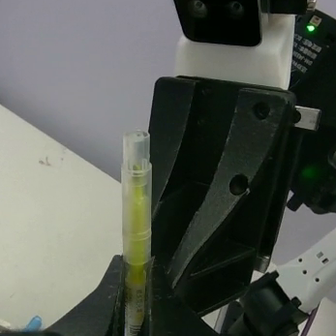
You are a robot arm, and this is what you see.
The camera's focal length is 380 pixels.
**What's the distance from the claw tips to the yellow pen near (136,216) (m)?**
0.037

